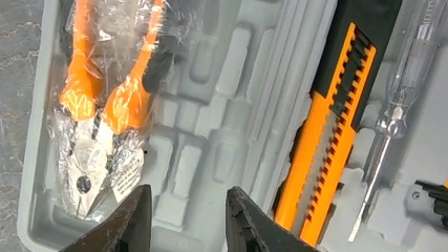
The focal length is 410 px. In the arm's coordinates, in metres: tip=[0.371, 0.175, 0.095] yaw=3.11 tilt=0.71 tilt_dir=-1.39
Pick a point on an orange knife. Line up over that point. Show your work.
Orange knife: at (337, 119)
Where the gripper would land: (211, 156)
Error right in the image ≈ 0.060 m
Error up in the image ≈ 0.021 m
Image right, in the arm's axes = (cos(yaw), sin(yaw)) = (cos(3.11), sin(3.11)) = (-1.000, 0.032)
Image up, in the arm's axes = (-sin(yaw), cos(yaw)) = (-0.032, -1.000)
Move = error right · image right + error up · image up = 0.060 · (-1.000, 0.032) + 0.021 · (-0.032, -1.000) = (-0.061, -0.019) m
Target = tip + move = (0.371, 0.175) + (-0.061, -0.019) = (0.310, 0.156) m
Distance to move = √((-0.061)² + (-0.019)²) = 0.064 m
Lined up before the move (within 0.02 m)? 0.064 ≥ 0.02, so no
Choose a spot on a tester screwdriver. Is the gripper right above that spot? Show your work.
Tester screwdriver: at (400, 95)
Where the gripper would land: (211, 156)
Error right in the image ≈ 0.089 m
Error up in the image ≈ 0.033 m
Image right, in the arm's axes = (cos(yaw), sin(yaw)) = (cos(3.11), sin(3.11)) = (-1.000, 0.032)
Image up, in the arm's axes = (-sin(yaw), cos(yaw)) = (-0.032, -1.000)
Move = error right · image right + error up · image up = 0.089 · (-1.000, 0.032) + 0.033 · (-0.032, -1.000) = (-0.090, -0.030) m
Target = tip + move = (0.371, 0.175) + (-0.090, -0.030) = (0.281, 0.145) m
Distance to move = √((-0.090)² + (-0.030)²) = 0.095 m
Lined up (within 0.02 m)? 0.095 ≥ 0.02, so no
